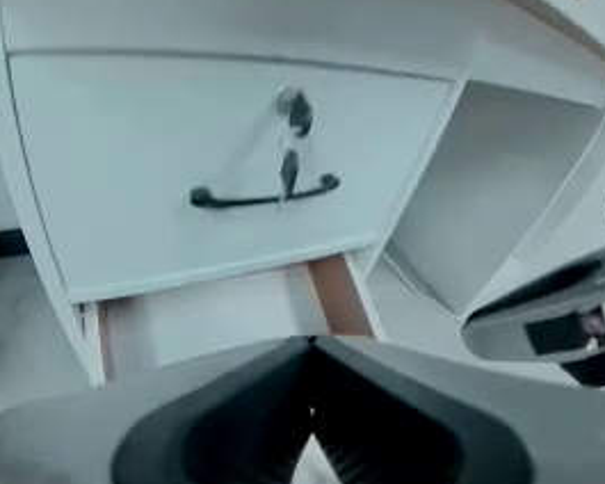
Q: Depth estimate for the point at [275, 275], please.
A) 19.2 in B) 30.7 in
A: A
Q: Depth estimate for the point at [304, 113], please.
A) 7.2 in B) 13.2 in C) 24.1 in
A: A
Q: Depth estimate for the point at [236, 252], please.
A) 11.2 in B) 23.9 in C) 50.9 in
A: A
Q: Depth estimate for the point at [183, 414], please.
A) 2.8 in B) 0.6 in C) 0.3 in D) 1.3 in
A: A
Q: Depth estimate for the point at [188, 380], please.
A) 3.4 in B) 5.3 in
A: A
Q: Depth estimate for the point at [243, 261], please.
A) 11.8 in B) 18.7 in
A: A
